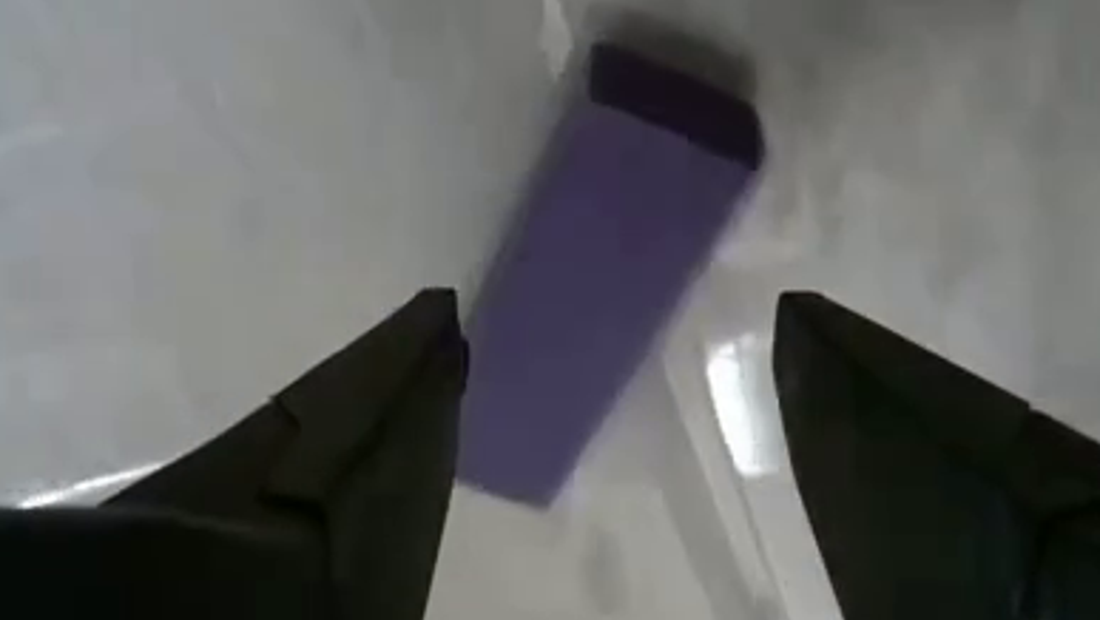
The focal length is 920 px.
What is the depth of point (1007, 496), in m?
0.06
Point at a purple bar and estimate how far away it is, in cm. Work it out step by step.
Location: (652, 163)
Opposite edges: (505, 245), (665, 320)
Apparent size = √((665 - 505)² + (320 - 245)²) = 177 px
Physical size ≈ 2.4 cm
Distance from the camera = focal length × physical size / apparent size = 920 × 2.4 / 177 = 12.5 cm
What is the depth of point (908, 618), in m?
0.08
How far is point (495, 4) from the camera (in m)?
0.12
